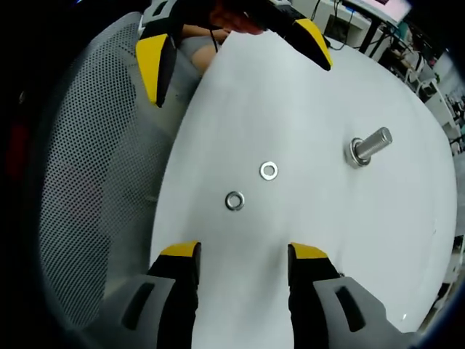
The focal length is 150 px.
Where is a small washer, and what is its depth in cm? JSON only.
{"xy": [269, 177], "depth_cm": 15.7}
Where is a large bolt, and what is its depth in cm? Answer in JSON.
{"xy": [359, 152], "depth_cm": 13.4}
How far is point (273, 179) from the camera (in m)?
0.156
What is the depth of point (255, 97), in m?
0.182
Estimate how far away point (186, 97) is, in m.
0.203
